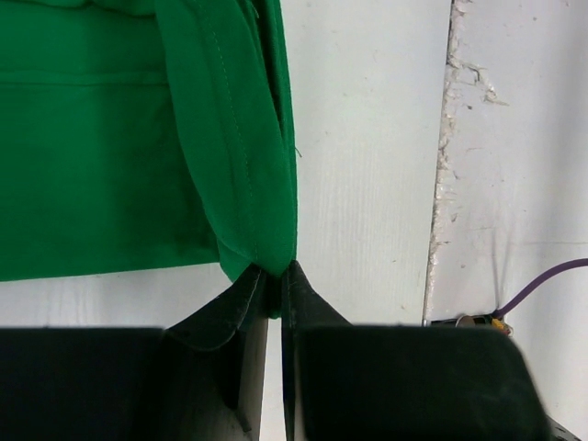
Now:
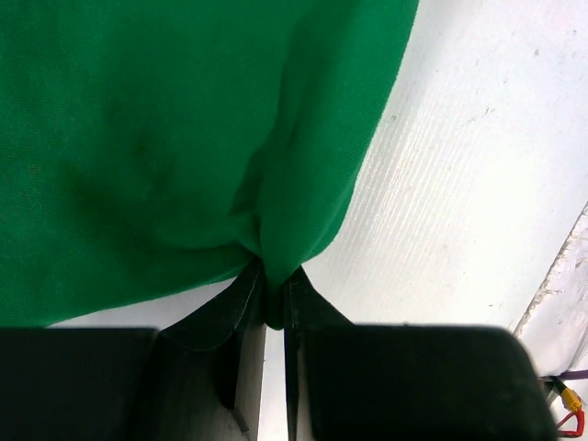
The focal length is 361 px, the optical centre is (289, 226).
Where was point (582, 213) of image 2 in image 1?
[437, 182]
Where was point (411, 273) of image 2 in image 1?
[317, 245]
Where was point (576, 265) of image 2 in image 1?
[452, 220]
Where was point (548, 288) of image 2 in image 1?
[437, 240]
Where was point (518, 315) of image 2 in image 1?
[423, 266]
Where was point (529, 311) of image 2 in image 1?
[430, 261]
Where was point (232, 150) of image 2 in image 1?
[173, 189]
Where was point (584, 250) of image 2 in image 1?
[453, 208]
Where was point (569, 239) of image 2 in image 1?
[436, 202]
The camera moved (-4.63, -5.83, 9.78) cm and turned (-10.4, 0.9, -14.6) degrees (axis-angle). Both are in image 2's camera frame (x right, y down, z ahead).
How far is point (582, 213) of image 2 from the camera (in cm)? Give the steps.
Same point in image 1: (437, 182)
Lens distortion: small
Corrected for the turn = (437, 182) rotated by (10.4, -0.9, 14.6) degrees = (450, 154)
Parallax in x = 450 − 582 = -132 px
Pixels from centre = 450 − 289 = 161 px
Depth = (focal length × move right − pixels from centre × move ahead) ÷ parallax = (361 × (-4.63) − 161 × 9.78) ÷ (-132) = (-1671.43 − 1574.58) ÷ (-132) = -3246.01 ÷ (-132) = 24.6 cm
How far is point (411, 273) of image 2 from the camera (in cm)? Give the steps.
Same point in image 1: (317, 245)
Lens distortion: small
Corrected for the turn = (317, 245) rotated by (10.4, -0.9, 14.6) degrees = (314, 186)
Parallax in x = 314 − 411 = -97 px
Pixels from centre = 314 − 289 = 25 px
Depth = (focal length × move right − pixels from centre × move ahead) ÷ parallax = (361 × (-4.63) − 25 × 9.78) ÷ (-97) = (-1671.43 − 244.5) ÷ (-97) = -1915.93 ÷ (-97) = 19.8 cm
